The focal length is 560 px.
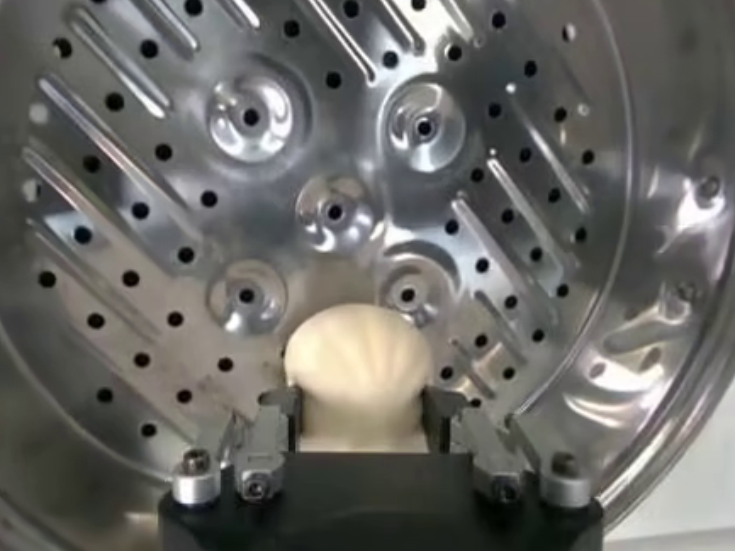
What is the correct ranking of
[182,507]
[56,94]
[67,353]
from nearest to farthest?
1. [182,507]
2. [56,94]
3. [67,353]

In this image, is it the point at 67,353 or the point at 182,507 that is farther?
the point at 67,353

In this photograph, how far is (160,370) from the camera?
0.234 m

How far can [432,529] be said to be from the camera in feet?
0.439

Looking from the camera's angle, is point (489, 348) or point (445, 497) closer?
point (445, 497)

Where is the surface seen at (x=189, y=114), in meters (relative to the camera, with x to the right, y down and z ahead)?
(-0.069, -0.062, 0.208)

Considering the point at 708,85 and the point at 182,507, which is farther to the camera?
the point at 708,85

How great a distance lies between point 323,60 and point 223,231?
0.259 ft

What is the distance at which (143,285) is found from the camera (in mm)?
224

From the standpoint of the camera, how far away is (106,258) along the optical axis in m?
0.217

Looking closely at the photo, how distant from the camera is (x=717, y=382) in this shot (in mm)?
213

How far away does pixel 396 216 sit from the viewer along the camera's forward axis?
9.45 inches

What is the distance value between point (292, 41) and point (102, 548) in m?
0.195

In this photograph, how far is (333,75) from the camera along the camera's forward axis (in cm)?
21.9

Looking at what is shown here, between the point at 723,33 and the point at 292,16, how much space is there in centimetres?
15.2

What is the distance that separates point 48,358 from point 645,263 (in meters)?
0.259

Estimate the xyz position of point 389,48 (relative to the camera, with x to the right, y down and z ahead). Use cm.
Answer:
(0.8, -9.0, 22.0)

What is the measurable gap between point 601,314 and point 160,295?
0.205m

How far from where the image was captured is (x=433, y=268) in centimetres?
25.2

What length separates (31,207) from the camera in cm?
20.3

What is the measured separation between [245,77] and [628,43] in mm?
162

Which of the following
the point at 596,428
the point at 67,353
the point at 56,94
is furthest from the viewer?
the point at 596,428

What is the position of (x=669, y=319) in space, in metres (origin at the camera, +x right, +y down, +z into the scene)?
(0.125, 0.018, 0.238)
